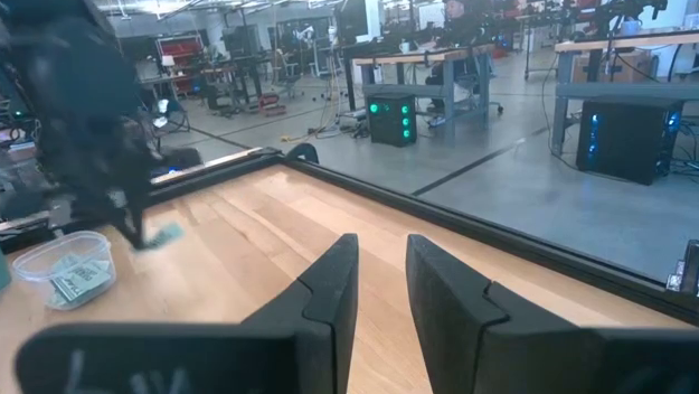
distance camera to the surface at (629, 174) (feet): 8.1
the surface at (626, 43) z distance from camera (feet): 7.3
camera proximity the surface at (438, 25) vs the surface at (424, 129): surface at (438, 25)
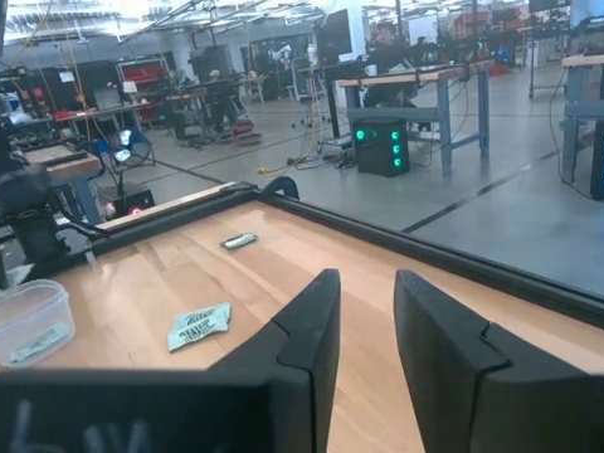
distance camera to the surface at (375, 39) (feet): 10.9
the surface at (498, 214) z distance from camera (feet): 8.4
camera proximity the surface at (127, 73) vs the surface at (370, 184): surface at (370, 184)
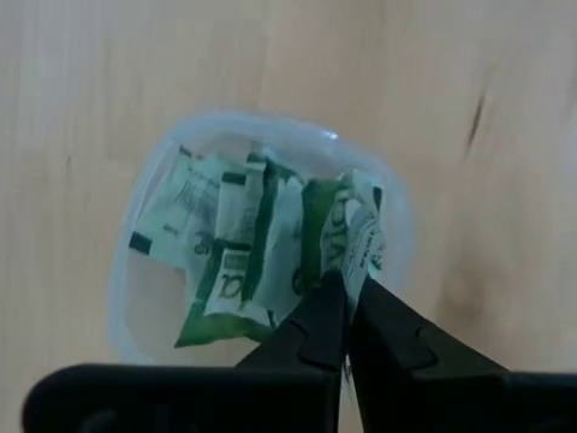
distance camera to the surface at (124, 324) (feet): 0.5
the surface at (321, 215) z distance from camera (feet): 0.3
camera proximity the surface at (350, 304) vs the surface at (374, 93): surface at (350, 304)
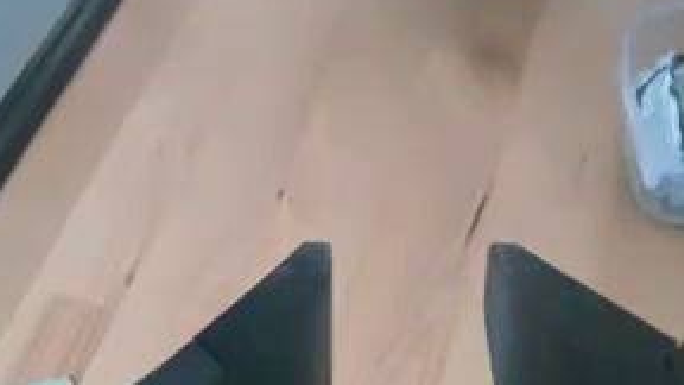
distance camera to the surface at (65, 250) (feet): 1.2
the surface at (98, 324) z distance from camera (feet): 1.1
camera proximity the surface at (131, 319) vs the surface at (530, 24): surface at (131, 319)
